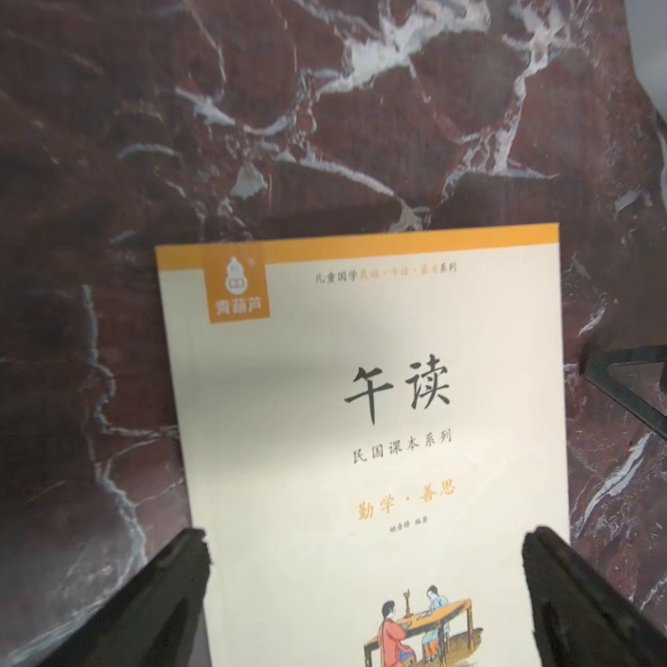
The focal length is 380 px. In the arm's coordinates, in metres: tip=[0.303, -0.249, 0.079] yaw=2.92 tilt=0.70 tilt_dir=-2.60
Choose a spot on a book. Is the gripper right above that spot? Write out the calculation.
Book: at (367, 359)
Where the gripper would land: (284, 465)
Error right in the image ≈ 0.036 m
Error up in the image ≈ 0.037 m
Image right, in the arm's axes = (cos(yaw), sin(yaw)) = (cos(2.92), sin(2.92)) = (-0.976, 0.220)
Image up, in the arm's axes = (-sin(yaw), cos(yaw)) = (-0.220, -0.976)
Move = error right × image right + error up × image up = 0.036 × (-0.976, 0.220) + 0.037 × (-0.220, -0.976) = (-0.043, -0.028) m
Goal = tip + move = (0.303, -0.249) + (-0.043, -0.028) = (0.260, -0.277) m
Length of the move = √((-0.043)² + (-0.028)²) = 0.051 m
Lined up (within 0.02 m)? 0.051 ≥ 0.02, so no
